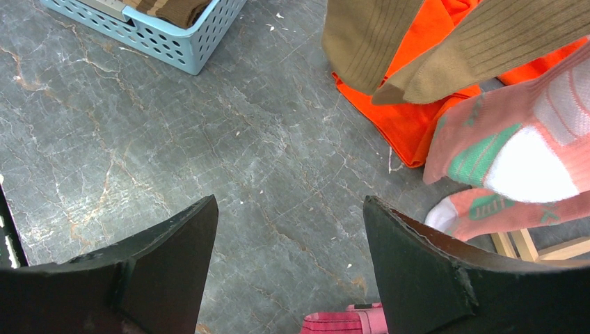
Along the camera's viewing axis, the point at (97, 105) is 32 centimeters out.
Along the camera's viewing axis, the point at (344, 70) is 29 centimeters out.
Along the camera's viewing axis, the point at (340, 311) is 31 centimeters out.
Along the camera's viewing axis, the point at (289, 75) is 38 centimeters out.
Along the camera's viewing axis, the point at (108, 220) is 29 centimeters out.
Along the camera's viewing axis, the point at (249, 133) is 34 centimeters out.
